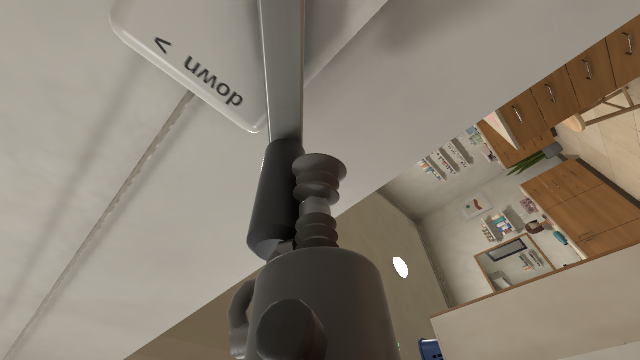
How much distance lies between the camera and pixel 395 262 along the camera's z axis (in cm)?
364.8

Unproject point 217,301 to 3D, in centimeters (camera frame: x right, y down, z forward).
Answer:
(-62.2, 73.8, 158.1)

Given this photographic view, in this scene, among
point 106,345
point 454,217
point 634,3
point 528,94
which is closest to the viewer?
point 634,3

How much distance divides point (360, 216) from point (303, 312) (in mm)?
3832

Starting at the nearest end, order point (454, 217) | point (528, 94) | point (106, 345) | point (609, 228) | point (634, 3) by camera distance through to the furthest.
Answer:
point (634, 3) → point (106, 345) → point (528, 94) → point (609, 228) → point (454, 217)

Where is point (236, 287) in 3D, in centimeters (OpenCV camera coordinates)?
(-55.3, 71.2, 172.5)

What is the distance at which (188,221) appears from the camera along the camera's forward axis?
12.43 inches

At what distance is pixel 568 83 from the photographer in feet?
5.19

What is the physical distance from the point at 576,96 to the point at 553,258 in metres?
3.12

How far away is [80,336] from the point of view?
1.730ft

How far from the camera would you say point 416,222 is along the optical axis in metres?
5.62

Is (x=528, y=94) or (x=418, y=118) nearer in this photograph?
(x=418, y=118)

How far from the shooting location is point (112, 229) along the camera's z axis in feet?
1.05

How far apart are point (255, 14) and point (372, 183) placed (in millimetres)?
201

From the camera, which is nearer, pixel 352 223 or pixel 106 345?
pixel 106 345

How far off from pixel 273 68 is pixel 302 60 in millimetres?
15

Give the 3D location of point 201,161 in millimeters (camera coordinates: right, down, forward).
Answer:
(-118, -18, 259)

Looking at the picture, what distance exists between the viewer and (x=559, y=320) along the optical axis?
1.41m

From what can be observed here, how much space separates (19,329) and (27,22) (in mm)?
625

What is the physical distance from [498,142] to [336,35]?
457.5cm

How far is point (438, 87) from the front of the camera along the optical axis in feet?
0.72

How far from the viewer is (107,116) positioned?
225 mm

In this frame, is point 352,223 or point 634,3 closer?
point 634,3
